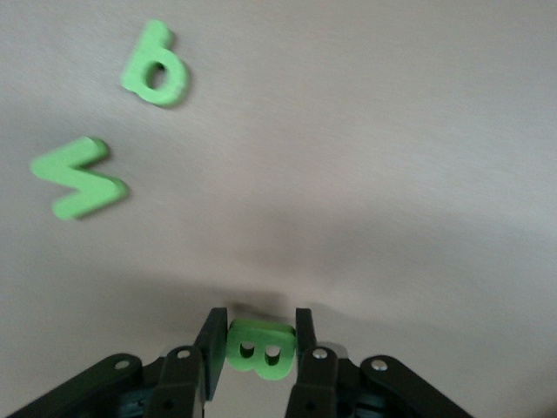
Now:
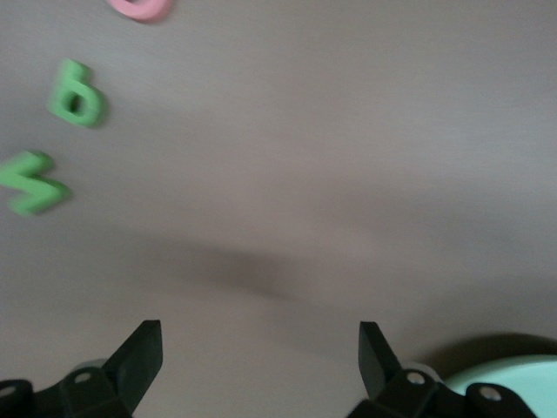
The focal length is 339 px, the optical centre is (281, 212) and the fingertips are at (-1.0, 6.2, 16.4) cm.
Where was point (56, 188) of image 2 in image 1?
[116, 185]
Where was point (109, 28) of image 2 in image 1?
out of view
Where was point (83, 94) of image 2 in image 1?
[168, 64]
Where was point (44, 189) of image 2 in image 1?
[101, 186]
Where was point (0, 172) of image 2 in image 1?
[47, 165]
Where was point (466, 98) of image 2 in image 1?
out of view
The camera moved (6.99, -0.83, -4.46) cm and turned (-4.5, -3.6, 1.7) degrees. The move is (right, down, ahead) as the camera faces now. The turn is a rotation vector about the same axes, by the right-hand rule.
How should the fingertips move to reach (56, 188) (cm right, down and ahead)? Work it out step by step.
In image 1: (116, 185)
Lens distortion: small
Without the rotation = (116, 185) rotated by (4.5, 3.6, -1.7) degrees = (139, 164)
Shift in x = 139 - 56 = 83 px
Pixels from centre = 139 - 281 = -142 px
Depth = (focal length · move right - pixels from centre · move ahead) / shift = (339 · 6.99 - (-142) · (-4.46)) / 83 = (2369.61 - 633.32) / 83 = 1736.29 / 83 = 20.9 cm
Right of the camera ≈ -14.0 cm
Down from the camera ≈ -1.5 cm
From the fingertips = (right, down, depth) - fingertips = (-14.0, -1.5, 20.9) - (-1.0, 6.2, 16.4) = (-13.0, -7.7, 4.5) cm
Would the fingertips close on that exact spot? no
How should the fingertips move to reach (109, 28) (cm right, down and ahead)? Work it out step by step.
In image 1: out of view, so can't triangulate
Depth by eye ≈ 18.9 cm
Right of the camera ≈ -9.7 cm
Down from the camera ≈ -10.4 cm
From the fingertips = (right, down, depth) - fingertips = (-9.7, -10.4, 18.9) - (-1.0, 6.2, 16.4) = (-8.7, -16.6, 2.5) cm
Would the fingertips close on that exact spot? no
